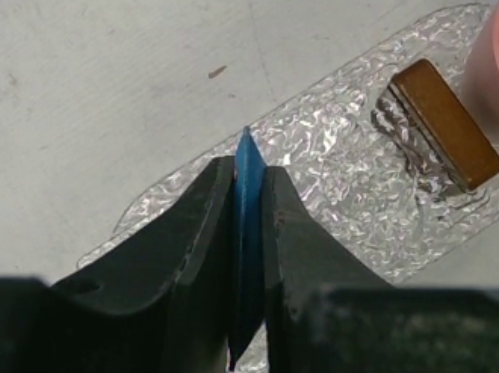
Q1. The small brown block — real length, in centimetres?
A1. 5.8 cm

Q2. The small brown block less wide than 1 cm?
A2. no

